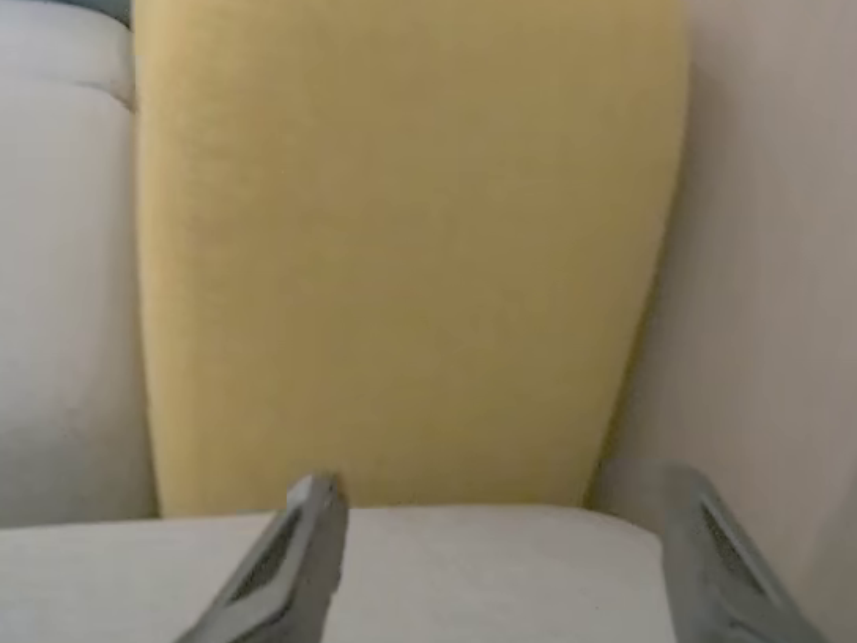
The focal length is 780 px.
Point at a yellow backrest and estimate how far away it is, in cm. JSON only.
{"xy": [407, 18], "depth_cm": 36.4}
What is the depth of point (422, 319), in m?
0.440
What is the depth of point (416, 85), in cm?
37.8
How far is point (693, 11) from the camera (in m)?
0.487
